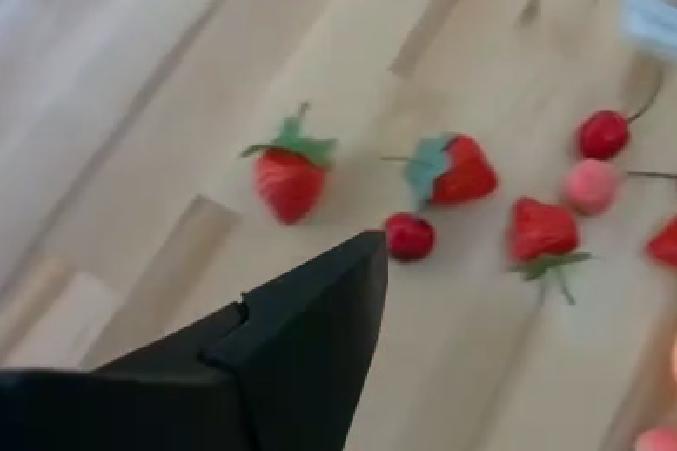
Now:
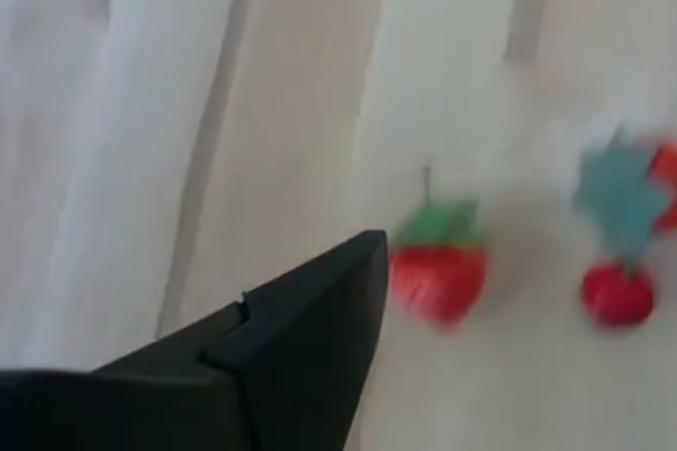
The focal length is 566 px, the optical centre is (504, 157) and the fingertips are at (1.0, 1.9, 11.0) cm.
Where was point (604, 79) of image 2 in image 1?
[453, 99]
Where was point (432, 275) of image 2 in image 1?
[282, 170]
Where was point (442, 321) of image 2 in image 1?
[283, 217]
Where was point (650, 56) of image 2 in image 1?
[487, 93]
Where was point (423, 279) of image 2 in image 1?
[275, 171]
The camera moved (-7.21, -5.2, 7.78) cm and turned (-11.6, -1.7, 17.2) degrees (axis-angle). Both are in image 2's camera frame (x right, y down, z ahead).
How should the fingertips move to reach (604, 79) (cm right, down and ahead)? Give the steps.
Match in image 1: (453, 99)
Lens distortion: small
With the camera's turn undone = (453, 99) rotated by (11.6, 1.7, -17.2) degrees = (435, -3)
Shift in x = 435 − 604 = -169 px
Pixels from centre = 435 − 504 = -69 px
Depth = (focal length × move right − pixels from centre × move ahead) / shift = (566 × (-7.21) − (-69) × 7.78) / (-169) = (-4080.86 − (-536.82)) / (-169) = -3544.04 / (-169) = 21.0 cm
Right of the camera = (x − centre x) × depth / focal length = (604 − 504) × 21.0 / 566 = 3.7 cm
Down from the camera = (y − centre y) × depth / focal length = (79 − 157) × 21.0 / 566 = -2.9 cm
Offset = (right, down, depth) − fingertips = (3.7, -2.9, 21.0) − (1.0, 1.9, 11.0) = (2.7, -4.8, 10.0) cm
Would closing now pinch that exact spot? no
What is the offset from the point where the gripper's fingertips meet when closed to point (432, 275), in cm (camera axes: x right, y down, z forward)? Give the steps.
Match in image 1: (282, 170)
Lens distortion: small
With the camera's turn undone = (282, 170) rotated by (11.6, 1.7, -17.2) degrees = (297, 119)
Shift in y = 119 − 275 = -156 px
Pixels from centre = 119 − 157 = -38 px
Depth = (focal length × move down − pixels from centre × move ahead) / shift = (566 × (-5.2) − (-38) × 7.78) / (-156) = (-2943.2 − (-295.64)) / (-156) = -2647.56 / (-156) = 17.0 cm
Right of the camera = (x − centre x) × depth / focal length = (432 − 504) × 17.0 / 566 = -2.2 cm
Down from the camera = (y − centre y) × depth / focal length = (275 − 157) × 17.0 / 566 = 3.5 cm
Offset = (right, down, depth) − fingertips = (-2.2, 3.5, 17.0) − (1.0, 1.9, 11.0) = (-3.2, 1.6, 6.0) cm
Would closing now pinch that exact spot? no
